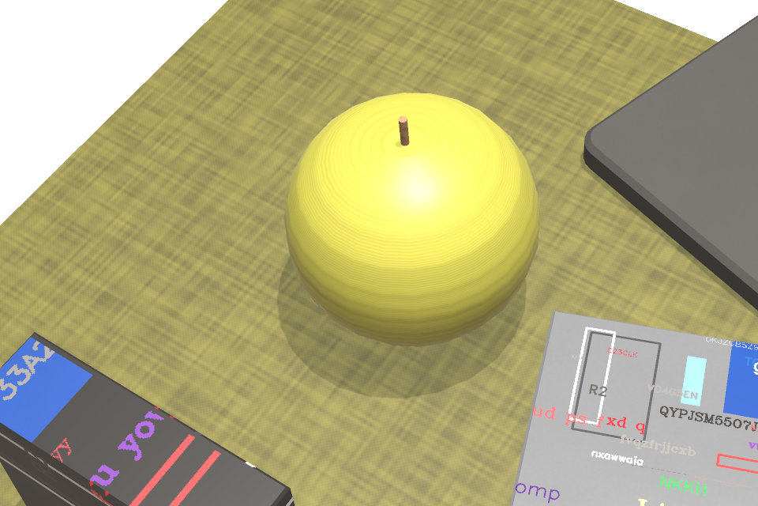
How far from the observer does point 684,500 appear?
1.138 feet

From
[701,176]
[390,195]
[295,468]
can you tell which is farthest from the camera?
[701,176]

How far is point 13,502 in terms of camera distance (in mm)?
440

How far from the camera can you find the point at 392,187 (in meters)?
0.411

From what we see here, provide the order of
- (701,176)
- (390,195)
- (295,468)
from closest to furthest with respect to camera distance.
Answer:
(390,195) → (295,468) → (701,176)

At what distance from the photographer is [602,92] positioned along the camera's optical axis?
521mm

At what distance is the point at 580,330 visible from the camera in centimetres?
37.7

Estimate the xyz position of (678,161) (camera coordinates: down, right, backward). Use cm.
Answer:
(-3.1, 10.0, -48.4)

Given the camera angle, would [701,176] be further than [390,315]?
Yes

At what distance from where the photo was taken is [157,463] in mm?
362

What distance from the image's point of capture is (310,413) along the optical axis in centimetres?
45.1

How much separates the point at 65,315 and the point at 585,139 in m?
0.185

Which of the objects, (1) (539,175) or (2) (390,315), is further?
(1) (539,175)

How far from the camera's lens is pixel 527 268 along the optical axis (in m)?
0.435

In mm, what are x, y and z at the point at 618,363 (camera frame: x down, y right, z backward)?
(28, 61, -371)

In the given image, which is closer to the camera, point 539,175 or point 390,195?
point 390,195

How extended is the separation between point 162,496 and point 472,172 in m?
0.130

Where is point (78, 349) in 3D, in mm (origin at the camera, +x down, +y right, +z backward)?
(32, -98, -472)

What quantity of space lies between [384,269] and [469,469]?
0.069 meters

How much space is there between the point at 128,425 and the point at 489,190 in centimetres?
12.3

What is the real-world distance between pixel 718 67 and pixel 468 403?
0.156 metres

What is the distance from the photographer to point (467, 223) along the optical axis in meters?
0.412

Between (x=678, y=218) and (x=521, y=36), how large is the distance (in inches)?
4.25
